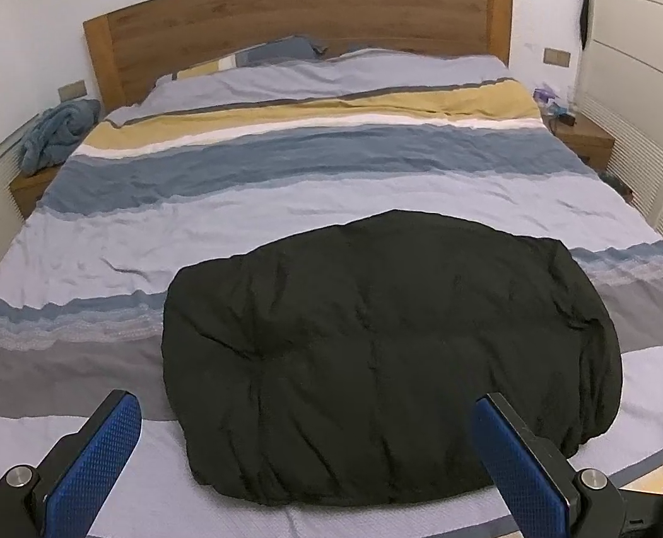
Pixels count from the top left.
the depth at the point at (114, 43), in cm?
About 118.1 cm from the camera.
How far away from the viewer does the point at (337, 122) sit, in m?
The camera is 1.076 m from the point at (337, 122).
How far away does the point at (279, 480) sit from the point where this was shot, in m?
Close to 0.319 m.
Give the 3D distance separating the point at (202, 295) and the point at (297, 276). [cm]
roughly 11.7 cm
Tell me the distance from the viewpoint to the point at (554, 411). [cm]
34.2 cm from the camera.
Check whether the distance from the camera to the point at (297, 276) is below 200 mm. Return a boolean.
False
